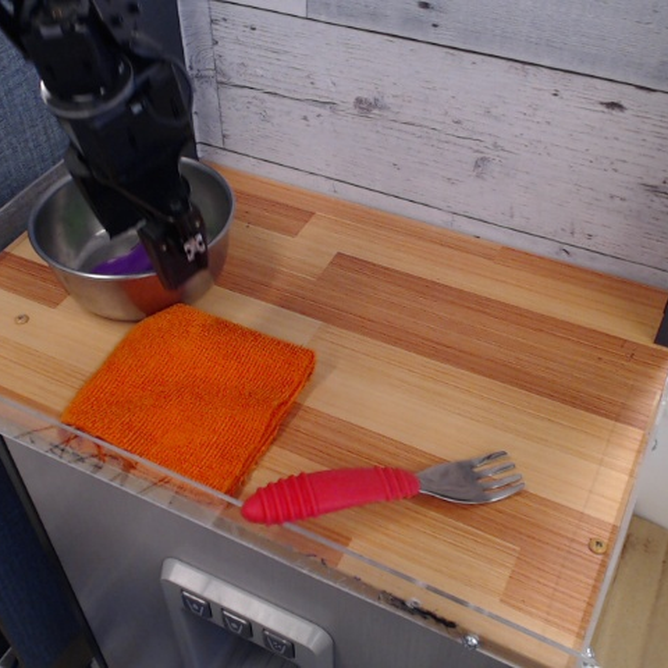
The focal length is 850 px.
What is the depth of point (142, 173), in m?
0.388
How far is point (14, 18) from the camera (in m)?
0.337
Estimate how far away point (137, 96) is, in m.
0.364
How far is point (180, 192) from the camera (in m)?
0.378
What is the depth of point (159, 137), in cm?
38.7
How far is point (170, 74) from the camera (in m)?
0.369
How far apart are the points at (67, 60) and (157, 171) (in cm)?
6.6
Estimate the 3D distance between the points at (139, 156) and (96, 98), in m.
0.041
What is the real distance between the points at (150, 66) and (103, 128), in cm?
3.4
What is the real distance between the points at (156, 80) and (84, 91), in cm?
3.3
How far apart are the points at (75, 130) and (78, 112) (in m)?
0.032
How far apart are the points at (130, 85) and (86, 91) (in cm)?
1.8
